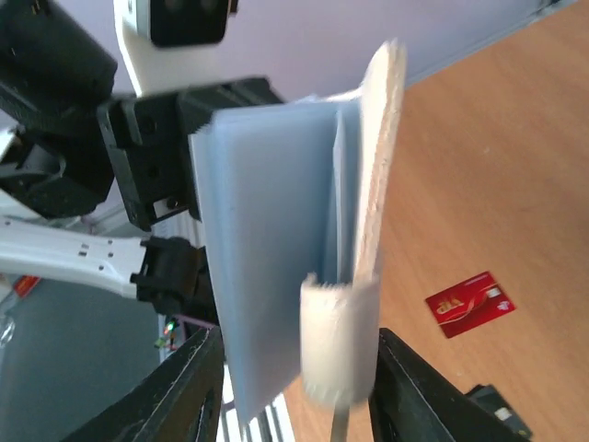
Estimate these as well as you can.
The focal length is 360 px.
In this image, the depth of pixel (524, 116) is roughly 20.9 inches.
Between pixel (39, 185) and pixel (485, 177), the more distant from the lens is pixel (485, 177).
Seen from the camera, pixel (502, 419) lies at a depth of 14.1 inches.
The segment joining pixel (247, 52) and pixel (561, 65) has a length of 19.5 inches.
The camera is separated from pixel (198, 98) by 6.3 inches.
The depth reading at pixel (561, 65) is 21.8 inches.
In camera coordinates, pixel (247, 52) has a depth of 23.5 inches.
